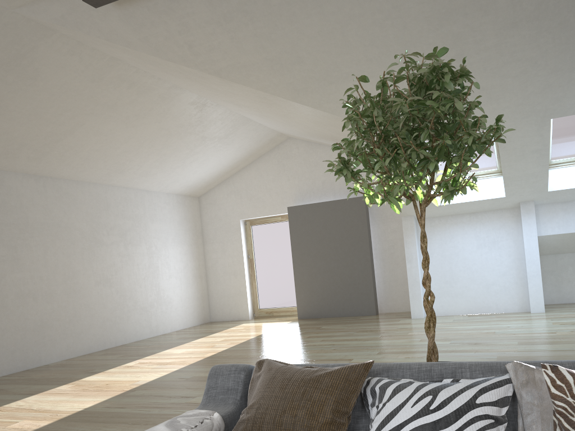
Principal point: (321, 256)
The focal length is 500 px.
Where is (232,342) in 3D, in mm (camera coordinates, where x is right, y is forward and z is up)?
(-1372, 7660, -1311)

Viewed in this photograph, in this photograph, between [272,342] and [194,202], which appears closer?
[272,342]

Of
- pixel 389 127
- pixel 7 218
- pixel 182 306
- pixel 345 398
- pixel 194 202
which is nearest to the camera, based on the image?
pixel 345 398

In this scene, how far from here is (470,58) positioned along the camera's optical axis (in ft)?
16.0

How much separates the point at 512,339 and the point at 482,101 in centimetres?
271

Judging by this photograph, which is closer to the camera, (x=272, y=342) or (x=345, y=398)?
(x=345, y=398)

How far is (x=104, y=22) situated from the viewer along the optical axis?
4.68m

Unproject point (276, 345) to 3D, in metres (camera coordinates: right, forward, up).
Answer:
(-0.63, 6.89, -1.23)

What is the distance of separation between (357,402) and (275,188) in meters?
8.71

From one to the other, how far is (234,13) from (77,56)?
7.02 ft

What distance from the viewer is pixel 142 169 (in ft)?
28.4

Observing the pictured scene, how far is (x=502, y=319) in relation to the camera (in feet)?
24.0

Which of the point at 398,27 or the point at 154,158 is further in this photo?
the point at 154,158

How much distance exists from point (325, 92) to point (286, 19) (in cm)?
105

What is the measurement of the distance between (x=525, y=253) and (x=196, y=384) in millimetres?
5317

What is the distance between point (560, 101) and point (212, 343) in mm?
5713

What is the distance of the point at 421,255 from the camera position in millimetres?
8428

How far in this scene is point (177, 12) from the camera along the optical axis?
4.52 metres

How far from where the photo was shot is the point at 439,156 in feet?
6.59

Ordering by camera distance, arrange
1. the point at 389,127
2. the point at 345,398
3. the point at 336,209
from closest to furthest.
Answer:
the point at 345,398, the point at 389,127, the point at 336,209

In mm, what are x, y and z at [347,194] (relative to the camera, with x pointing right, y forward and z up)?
(496, 9770, 1223)

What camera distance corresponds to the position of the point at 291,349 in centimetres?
650

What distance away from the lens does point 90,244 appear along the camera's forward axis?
812 centimetres
